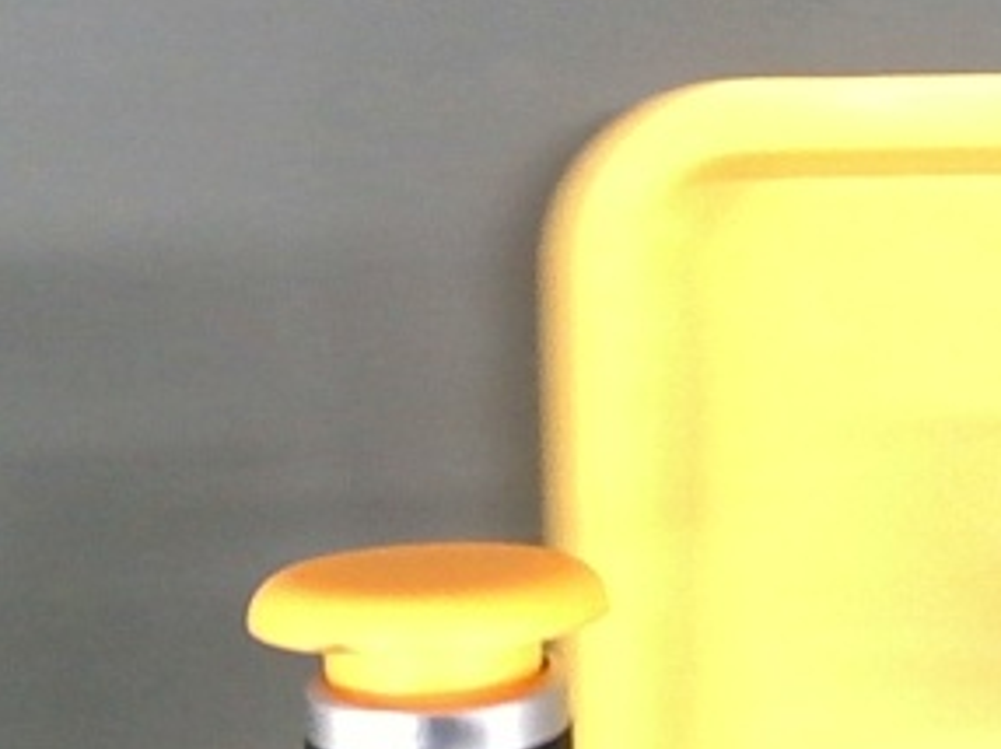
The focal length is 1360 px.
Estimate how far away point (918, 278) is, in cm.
30.9
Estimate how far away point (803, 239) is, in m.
0.306
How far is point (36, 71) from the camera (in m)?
0.301
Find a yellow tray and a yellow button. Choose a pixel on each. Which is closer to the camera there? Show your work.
Yellow tray: pixel (946, 379), depth ≈ 31.7 cm
Yellow button: pixel (449, 617), depth ≈ 13.6 cm
Comparison: 13.6 < 31.7
Answer: yellow button
